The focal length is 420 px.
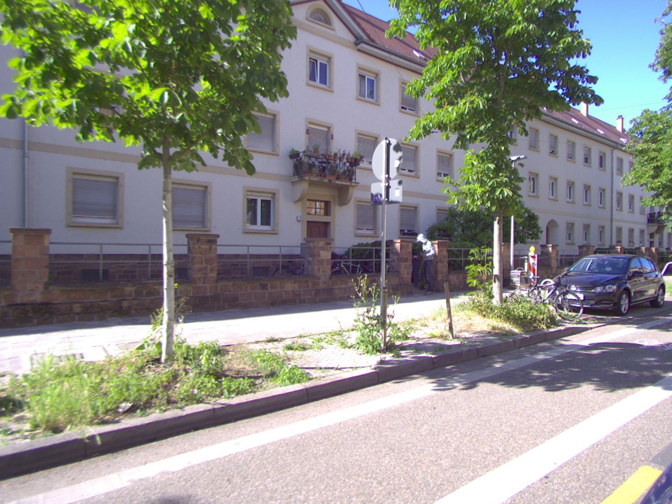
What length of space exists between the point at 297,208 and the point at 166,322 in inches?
394

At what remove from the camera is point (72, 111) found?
158 inches

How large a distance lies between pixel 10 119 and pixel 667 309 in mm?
14130

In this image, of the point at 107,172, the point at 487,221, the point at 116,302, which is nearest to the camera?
the point at 116,302

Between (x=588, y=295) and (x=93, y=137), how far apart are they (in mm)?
10538

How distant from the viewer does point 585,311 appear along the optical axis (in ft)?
29.8

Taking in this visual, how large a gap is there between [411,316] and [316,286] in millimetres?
2784

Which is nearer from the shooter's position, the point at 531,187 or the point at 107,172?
the point at 107,172

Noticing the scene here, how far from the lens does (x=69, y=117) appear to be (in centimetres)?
419

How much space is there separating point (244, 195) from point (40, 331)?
9.63m

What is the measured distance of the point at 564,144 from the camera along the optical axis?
2992cm

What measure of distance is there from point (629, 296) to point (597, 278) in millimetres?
889

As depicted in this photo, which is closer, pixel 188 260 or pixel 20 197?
pixel 188 260

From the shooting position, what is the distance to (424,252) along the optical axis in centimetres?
1252

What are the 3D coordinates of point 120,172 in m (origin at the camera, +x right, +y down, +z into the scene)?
(-6.72, -2.42, 13.49)

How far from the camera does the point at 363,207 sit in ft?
63.5

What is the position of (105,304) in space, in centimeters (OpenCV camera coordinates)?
(-421, 92, 793)

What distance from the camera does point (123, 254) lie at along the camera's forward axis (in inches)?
534

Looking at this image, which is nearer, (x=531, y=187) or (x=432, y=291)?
(x=432, y=291)

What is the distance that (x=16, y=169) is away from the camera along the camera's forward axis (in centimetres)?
1204

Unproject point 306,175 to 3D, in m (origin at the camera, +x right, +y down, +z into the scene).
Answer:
(-1.12, -2.85, 16.32)

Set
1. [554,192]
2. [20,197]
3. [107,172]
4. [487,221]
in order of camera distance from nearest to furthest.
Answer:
[20,197] < [107,172] < [487,221] < [554,192]

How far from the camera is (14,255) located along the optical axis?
23.7ft
